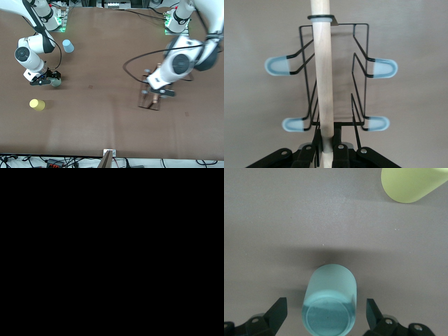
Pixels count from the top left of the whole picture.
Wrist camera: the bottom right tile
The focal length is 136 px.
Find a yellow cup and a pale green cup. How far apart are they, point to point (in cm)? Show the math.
Yellow cup: pixel (411, 183), depth ≈ 15.0 cm
Pale green cup: pixel (329, 302), depth ≈ 13.1 cm
Offset across the image ≈ 15.4 cm
Depth offset = 15.0 - 13.1 = 1.9 cm
Distance = √(offset across the image² + depth offset²) = √(15.4² + 1.9²) = 15.5 cm
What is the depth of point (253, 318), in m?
0.11
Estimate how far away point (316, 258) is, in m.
0.21
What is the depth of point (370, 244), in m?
0.20
